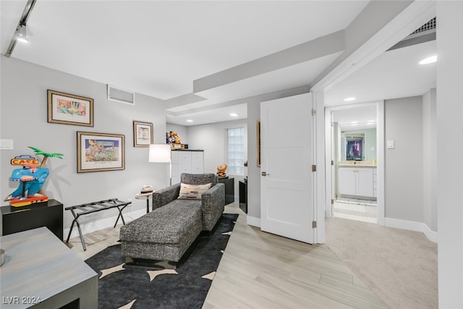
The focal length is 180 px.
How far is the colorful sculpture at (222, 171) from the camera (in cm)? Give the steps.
Edge pixels: (221, 164), (221, 178)
True size ≈ 35.9 cm
Size in the image = 178 - 164 = 14 px
Distance = focal length · true size / size in the image = 180 · 35.9 / 14 = 461.6 cm
